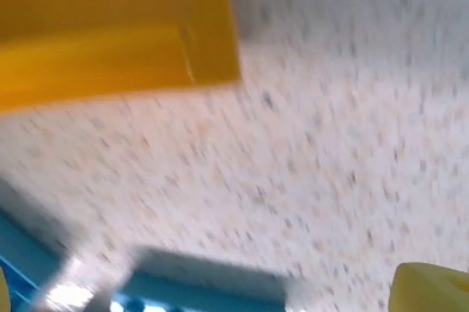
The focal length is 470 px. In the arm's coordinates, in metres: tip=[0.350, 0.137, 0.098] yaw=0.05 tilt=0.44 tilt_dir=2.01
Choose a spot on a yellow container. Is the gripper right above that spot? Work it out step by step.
Yellow container: at (81, 50)
Where the gripper would land: (237, 190)
Error right in the picture ≈ -0.041 m
Error up in the picture ≈ 0.051 m
Picture right, in the arm's axes = (cos(yaw), sin(yaw)) = (cos(0.05), sin(0.05)) = (0.999, 0.050)
Picture up, in the arm's axes = (-sin(yaw), cos(yaw)) = (-0.050, 0.999)
Move = error right × picture right + error up × picture up = -0.041 × (0.999, 0.050) + 0.051 × (-0.050, 0.999) = (-0.044, 0.049) m
New position = tip + move = (0.350, 0.137) + (-0.044, 0.049) = (0.306, 0.186) m
Length of the move = √((-0.044)² + 0.049²) = 0.066 m
Lined up (within 0.02 m)? 0.066 ≥ 0.02, so no
